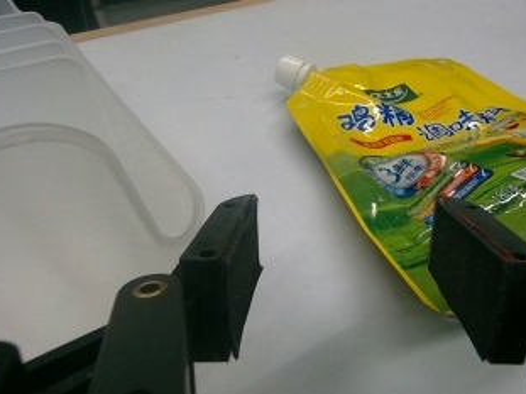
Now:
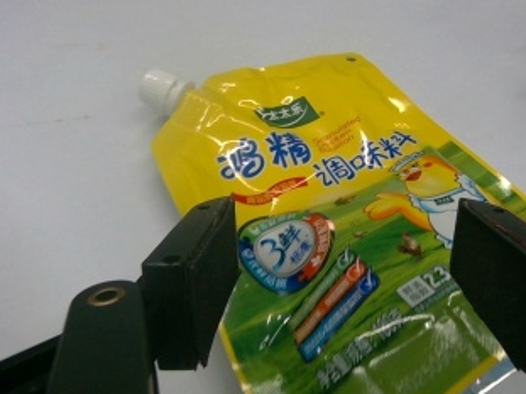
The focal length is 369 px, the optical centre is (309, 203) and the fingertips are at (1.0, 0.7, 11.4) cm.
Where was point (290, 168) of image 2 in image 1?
[397, 127]
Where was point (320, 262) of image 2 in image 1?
[434, 174]
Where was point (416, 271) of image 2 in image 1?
out of view
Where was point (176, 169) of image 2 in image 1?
[307, 121]
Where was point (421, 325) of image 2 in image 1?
out of view
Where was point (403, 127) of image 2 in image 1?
[495, 105]
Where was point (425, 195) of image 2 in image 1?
out of view
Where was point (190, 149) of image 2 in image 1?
[316, 109]
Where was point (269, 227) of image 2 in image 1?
[383, 162]
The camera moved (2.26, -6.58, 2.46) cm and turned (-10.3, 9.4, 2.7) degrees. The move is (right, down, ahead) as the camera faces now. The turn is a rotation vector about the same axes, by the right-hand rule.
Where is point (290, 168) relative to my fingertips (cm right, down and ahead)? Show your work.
In image 1: (397, 127)
Lens distortion: small
Corrected for the turn = (397, 127) rotated by (10.3, -9.4, -2.7) degrees = (333, 54)
Disparity in y = 54 − 168 = -114 px
Pixels from centre = 54 − 203 = -149 px
Depth = (focal length × move down − pixels from centre × move ahead) / disparity = (369 × (-6.58) − (-149) × 2.46) / (-114) = (-2428.02 − (-366.54)) / (-114) = -2061.48 / (-114) = 18.1 cm
Right of the camera = (x − centre x) × depth / focal length = (290 − 309) × 18.1 / 369 = -0.9 cm
Down from the camera = (y − centre y) × depth / focal length = (168 − 203) × 18.1 / 369 = -1.7 cm
From the fingertips = (right, down, depth) − fingertips = (-0.9, -1.7, 18.1) − (1.0, 0.7, 11.4) = (-1.9, -2.4, 6.7) cm
Would closing now pinch that exact spot? no
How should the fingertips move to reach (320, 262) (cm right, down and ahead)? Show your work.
In image 1: (434, 174)
Lens distortion: small
Corrected for the turn = (434, 174) rotated by (10.3, -9.4, -2.7) degrees = (369, 104)
Disparity in y = 104 − 262 = -158 px
Pixels from centre = 104 − 203 = -99 px
Depth = (focal length × move down − pixels from centre × move ahead) / disparity = (369 × (-6.58) − (-99) × 2.46) / (-158) = (-2428.02 − (-243.54)) / (-158) = -2184.48 / (-158) = 13.8 cm
Right of the camera = (x − centre x) × depth / focal length = (320 − 309) × 13.8 / 369 = 0.4 cm
Down from the camera = (y − centre y) × depth / focal length = (262 − 203) × 13.8 / 369 = 2.2 cm
From the fingertips = (right, down, depth) − fingertips = (0.4, 2.2, 13.8) − (1.0, 0.7, 11.4) = (-0.6, 1.5, 2.4) cm
Would closing now pinch that exact spot? no
